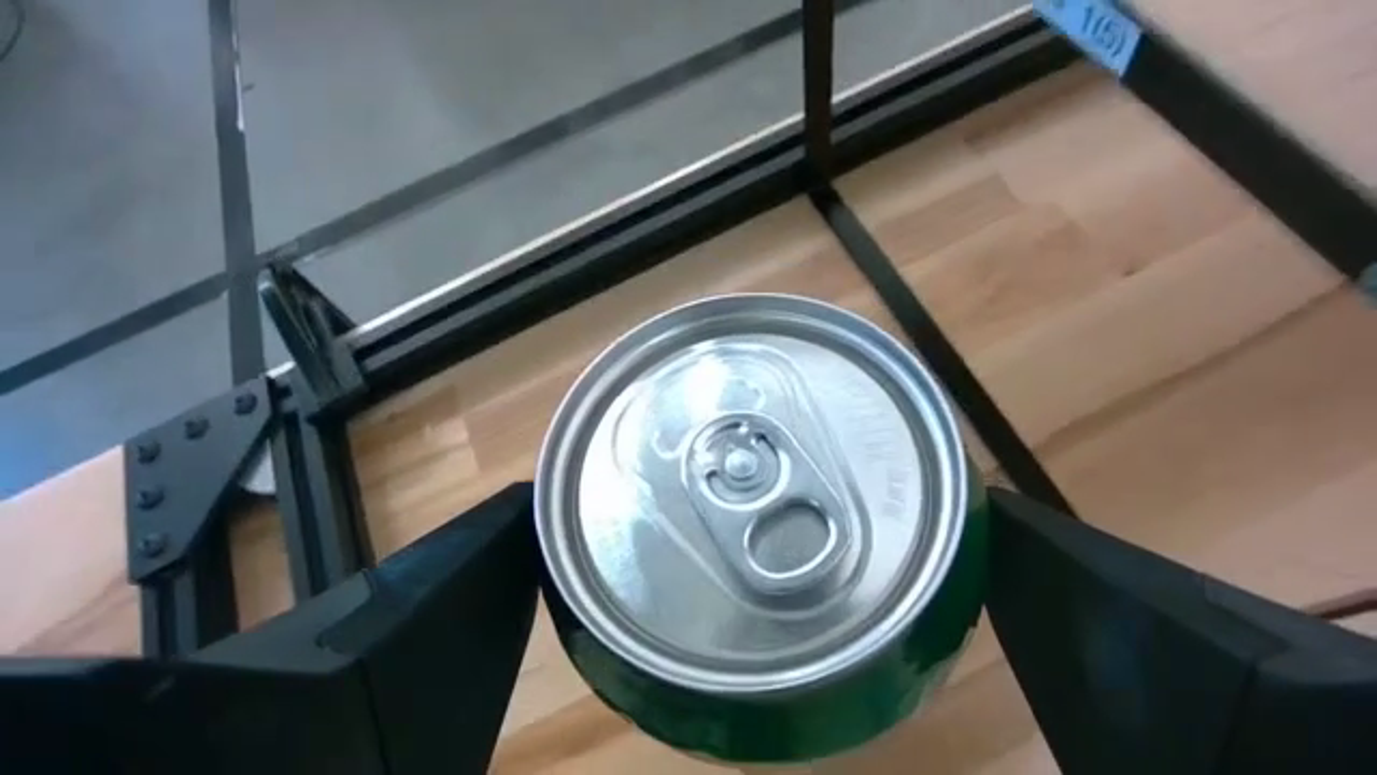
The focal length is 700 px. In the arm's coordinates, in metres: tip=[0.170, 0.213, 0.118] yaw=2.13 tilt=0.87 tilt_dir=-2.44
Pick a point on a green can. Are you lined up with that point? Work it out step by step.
Green can: pixel (749, 517)
Where the gripper would land, going straight down: (759, 516)
Gap right in the picture ≈ 0.001 m
Gap up in the picture ≈ -0.008 m
Picture right, in the arm's axes = (cos(yaw), sin(yaw)) = (cos(2.13), sin(2.13)) = (-0.531, 0.848)
Picture up, in the arm's axes = (-sin(yaw), cos(yaw)) = (-0.848, -0.531)
Move = gap right * picture right + gap up * picture up = 0.001 * (-0.531, 0.848) + (-0.008) * (-0.848, -0.531) = (0.006, 0.005) m
Target = tip + move = (0.170, 0.213) + (0.006, 0.005) = (0.176, 0.218) m
Length of the move = sqrt(0.006^2 + 0.005^2) = 0.008 m
Lined up (within 0.02 m)? 0.008 < 0.02, so yes
